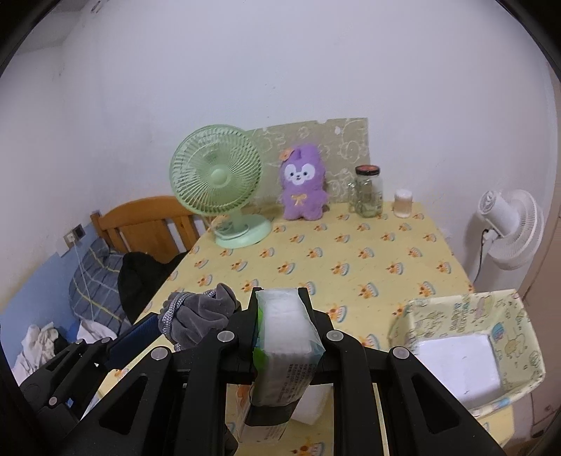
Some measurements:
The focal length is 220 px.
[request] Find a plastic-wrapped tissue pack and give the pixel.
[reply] (286, 337)
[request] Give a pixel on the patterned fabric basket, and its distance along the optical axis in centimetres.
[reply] (456, 312), 20.1 cm
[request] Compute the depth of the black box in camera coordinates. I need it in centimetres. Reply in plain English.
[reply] No black box in view, so I can't say.
